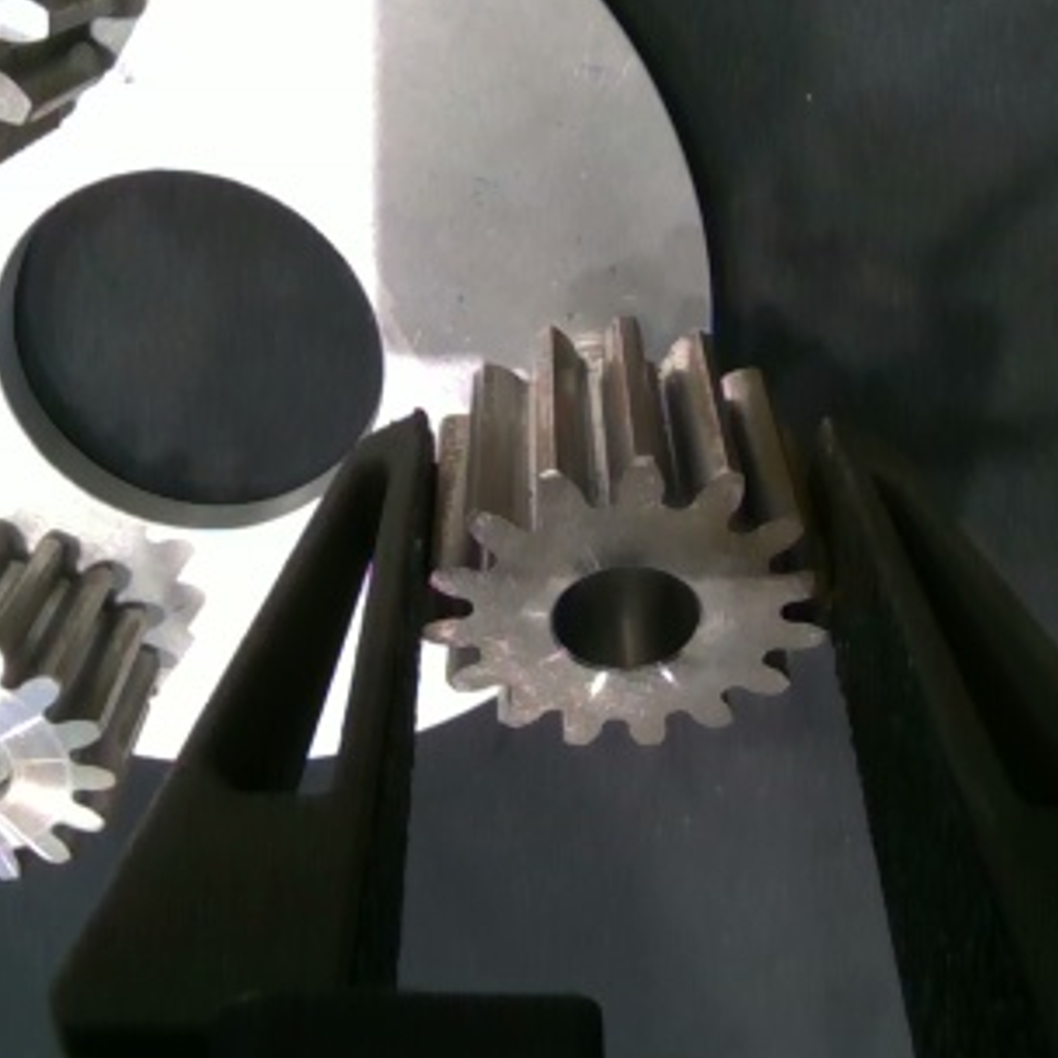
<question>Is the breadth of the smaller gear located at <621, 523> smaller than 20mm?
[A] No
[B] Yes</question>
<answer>[A] No</answer>
